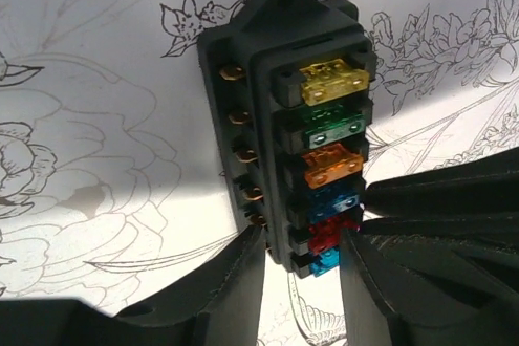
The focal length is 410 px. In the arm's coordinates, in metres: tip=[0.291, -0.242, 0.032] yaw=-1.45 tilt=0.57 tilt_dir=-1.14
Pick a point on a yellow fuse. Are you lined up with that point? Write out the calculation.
Yellow fuse: pixel (333, 79)
Where the gripper would land: (288, 234)
Error right in the picture ≈ 0.012 m
Error up in the picture ≈ 0.062 m
Picture right, in the arm's axes = (cos(yaw), sin(yaw)) = (cos(-1.45), sin(-1.45)) = (0.121, -0.993)
Picture up, in the arm's axes = (-sin(yaw), cos(yaw)) = (0.993, 0.121)
Move = error right × picture right + error up × picture up = 0.012 × (0.121, -0.993) + 0.062 × (0.993, 0.121) = (0.063, -0.004) m
New position = tip + move = (0.291, -0.242) + (0.063, -0.004) = (0.354, -0.246) m
Length of the move = √(0.063² + (-0.004)²) = 0.063 m
Lined up (within 0.02 m)? 0.063 ≥ 0.02, so no
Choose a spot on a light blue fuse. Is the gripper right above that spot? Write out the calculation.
Light blue fuse: pixel (327, 261)
Where the gripper would land: (288, 234)
Error right in the picture ≈ 0.014 m
Error up in the picture ≈ -0.017 m
Picture right, in the arm's axes = (cos(yaw), sin(yaw)) = (cos(-1.45), sin(-1.45)) = (0.121, -0.993)
Picture up, in the arm's axes = (-sin(yaw), cos(yaw)) = (0.993, 0.121)
Move = error right × picture right + error up × picture up = 0.014 × (0.121, -0.993) + (-0.017) × (0.993, 0.121) = (-0.015, -0.016) m
New position = tip + move = (0.291, -0.242) + (-0.015, -0.016) = (0.276, -0.258) m
Length of the move = √((-0.015)² + (-0.016)²) = 0.022 m
Lined up (within 0.02 m)? 0.022 ≥ 0.02, so no
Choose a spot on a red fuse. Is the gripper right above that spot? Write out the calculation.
Red fuse: pixel (327, 231)
Where the gripper would land: (288, 234)
Error right in the picture ≈ 0.013 m
Error up in the picture ≈ 0.000 m
Picture right, in the arm's axes = (cos(yaw), sin(yaw)) = (cos(-1.45), sin(-1.45)) = (0.121, -0.993)
Picture up, in the arm's axes = (-sin(yaw), cos(yaw)) = (0.993, 0.121)
Move = error right × picture right + error up × picture up = 0.013 × (0.121, -0.993) + 0.000 × (0.993, 0.121) = (0.002, -0.013) m
New position = tip + move = (0.291, -0.242) + (0.002, -0.013) = (0.293, -0.255) m
Length of the move = √(0.002² + (-0.013)²) = 0.013 m
Lined up (within 0.02 m)? 0.013 < 0.02, so yes
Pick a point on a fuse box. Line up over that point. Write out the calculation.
Fuse box: pixel (289, 67)
Where the gripper would land: (288, 234)
Error right in the picture ≈ 0.002 m
Error up in the picture ≈ 0.065 m
Picture right, in the arm's axes = (cos(yaw), sin(yaw)) = (cos(-1.45), sin(-1.45)) = (0.121, -0.993)
Picture up, in the arm's axes = (-sin(yaw), cos(yaw)) = (0.993, 0.121)
Move = error right × picture right + error up × picture up = 0.002 × (0.121, -0.993) + 0.065 × (0.993, 0.121) = (0.065, 0.006) m
New position = tip + move = (0.291, -0.242) + (0.065, 0.006) = (0.356, -0.236) m
Length of the move = √(0.065² + 0.006²) = 0.065 m
Already lined up (within 0.02 m)? 0.065 ≥ 0.02, so no
